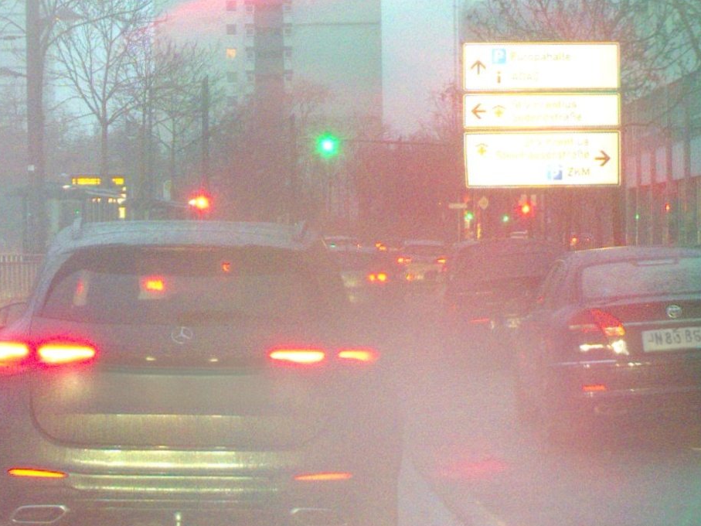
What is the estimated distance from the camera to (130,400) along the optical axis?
1028 centimetres

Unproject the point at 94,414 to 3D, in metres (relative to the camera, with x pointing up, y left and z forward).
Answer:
(-0.60, 1.01, 10.45)

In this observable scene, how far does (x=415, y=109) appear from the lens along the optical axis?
46.5 m

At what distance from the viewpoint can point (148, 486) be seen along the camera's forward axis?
1040 cm

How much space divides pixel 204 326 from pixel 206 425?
0.39m

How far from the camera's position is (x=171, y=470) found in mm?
10426

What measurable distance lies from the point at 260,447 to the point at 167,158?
119 cm

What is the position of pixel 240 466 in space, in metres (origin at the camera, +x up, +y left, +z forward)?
(-0.80, 0.43, 10.43)

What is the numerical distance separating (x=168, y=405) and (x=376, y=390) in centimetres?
83

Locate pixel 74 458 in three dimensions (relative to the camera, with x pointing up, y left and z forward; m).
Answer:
(-0.76, 1.08, 10.36)

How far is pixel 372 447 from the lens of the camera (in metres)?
10.4

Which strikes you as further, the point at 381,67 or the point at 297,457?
the point at 381,67

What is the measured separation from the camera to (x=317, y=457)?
10399 millimetres

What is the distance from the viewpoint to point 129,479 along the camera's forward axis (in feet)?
34.1

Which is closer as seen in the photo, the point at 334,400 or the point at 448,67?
the point at 334,400

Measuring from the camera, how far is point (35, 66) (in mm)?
10454

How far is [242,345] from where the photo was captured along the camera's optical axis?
10.5 m

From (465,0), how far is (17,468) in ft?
120

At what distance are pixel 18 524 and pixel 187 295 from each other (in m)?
1.11

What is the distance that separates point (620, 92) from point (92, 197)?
36.6 metres

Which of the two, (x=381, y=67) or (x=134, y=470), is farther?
(x=381, y=67)
